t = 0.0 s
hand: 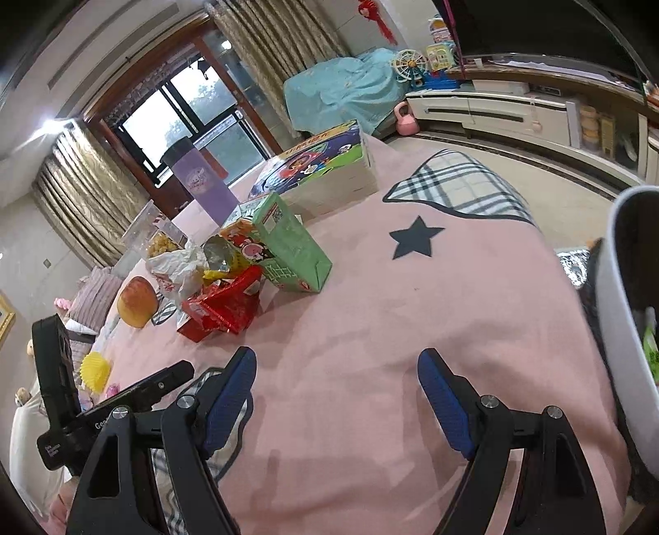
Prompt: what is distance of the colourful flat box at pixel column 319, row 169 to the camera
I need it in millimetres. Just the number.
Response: 272

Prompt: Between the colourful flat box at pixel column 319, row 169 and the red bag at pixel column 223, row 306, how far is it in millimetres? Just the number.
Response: 184

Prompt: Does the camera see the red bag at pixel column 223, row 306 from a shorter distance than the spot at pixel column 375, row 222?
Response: Yes.

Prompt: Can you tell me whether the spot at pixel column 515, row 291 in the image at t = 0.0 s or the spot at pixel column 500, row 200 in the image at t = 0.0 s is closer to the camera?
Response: spot at pixel column 515, row 291 in the image at t = 0.0 s

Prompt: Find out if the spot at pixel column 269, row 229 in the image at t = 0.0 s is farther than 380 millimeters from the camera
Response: No.

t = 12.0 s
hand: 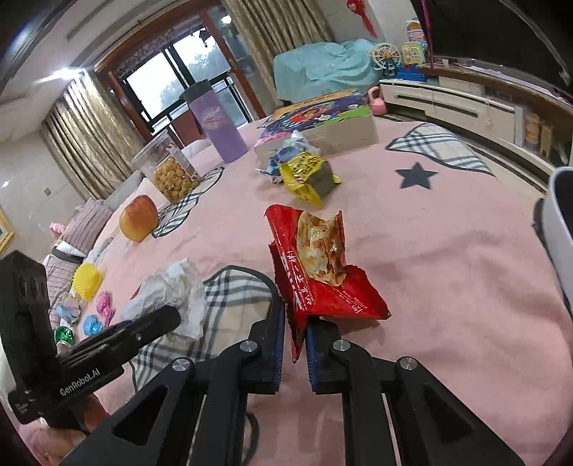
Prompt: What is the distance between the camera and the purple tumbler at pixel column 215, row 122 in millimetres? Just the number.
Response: 381

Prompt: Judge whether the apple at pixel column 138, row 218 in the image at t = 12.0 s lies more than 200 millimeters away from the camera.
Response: Yes.

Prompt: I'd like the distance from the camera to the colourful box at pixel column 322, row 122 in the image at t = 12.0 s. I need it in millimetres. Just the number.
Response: 275

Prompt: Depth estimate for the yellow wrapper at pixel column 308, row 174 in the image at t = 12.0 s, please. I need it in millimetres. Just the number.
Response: 202

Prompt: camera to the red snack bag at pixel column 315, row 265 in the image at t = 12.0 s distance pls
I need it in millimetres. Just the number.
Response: 101

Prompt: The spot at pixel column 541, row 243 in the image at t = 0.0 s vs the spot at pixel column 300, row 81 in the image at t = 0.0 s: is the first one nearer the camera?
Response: Yes.

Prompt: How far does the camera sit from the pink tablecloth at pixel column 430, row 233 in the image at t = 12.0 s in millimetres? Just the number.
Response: 146

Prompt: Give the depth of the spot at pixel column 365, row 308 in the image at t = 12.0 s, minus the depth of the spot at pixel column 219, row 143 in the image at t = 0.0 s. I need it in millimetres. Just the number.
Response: -3027

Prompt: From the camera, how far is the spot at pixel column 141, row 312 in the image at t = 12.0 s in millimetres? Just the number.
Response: 125

